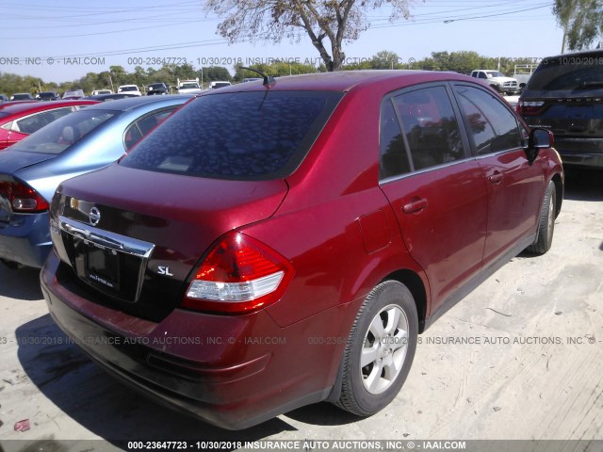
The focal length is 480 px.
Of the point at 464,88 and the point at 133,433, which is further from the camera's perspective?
the point at 464,88

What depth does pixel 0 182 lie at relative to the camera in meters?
3.85

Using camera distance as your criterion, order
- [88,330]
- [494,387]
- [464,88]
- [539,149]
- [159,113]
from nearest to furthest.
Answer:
1. [88,330]
2. [494,387]
3. [464,88]
4. [539,149]
5. [159,113]

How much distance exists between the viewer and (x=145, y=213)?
199 cm

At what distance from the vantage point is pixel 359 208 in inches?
87.0

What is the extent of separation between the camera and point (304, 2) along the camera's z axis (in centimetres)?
2916

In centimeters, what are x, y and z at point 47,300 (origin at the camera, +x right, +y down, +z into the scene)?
(-138, 41, 261)

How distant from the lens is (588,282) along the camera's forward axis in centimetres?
404

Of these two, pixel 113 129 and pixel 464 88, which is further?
pixel 113 129

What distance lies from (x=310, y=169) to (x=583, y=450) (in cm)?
184

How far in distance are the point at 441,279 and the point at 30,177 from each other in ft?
10.3

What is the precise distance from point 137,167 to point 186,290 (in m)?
1.03

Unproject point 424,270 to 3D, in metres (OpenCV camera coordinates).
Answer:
(0.68, 0.25, 2.64)

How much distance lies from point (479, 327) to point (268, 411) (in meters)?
2.01

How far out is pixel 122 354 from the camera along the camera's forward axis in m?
2.03

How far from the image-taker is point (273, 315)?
1.84 metres

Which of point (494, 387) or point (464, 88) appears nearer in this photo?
point (494, 387)

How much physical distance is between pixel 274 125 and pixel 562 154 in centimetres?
520

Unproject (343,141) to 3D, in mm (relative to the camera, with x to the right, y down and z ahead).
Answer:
(198, -398, 2262)

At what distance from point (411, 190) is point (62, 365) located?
2439mm

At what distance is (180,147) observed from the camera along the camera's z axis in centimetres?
257

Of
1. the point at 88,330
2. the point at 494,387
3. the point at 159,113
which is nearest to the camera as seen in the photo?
the point at 88,330

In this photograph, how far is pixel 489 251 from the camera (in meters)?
3.38
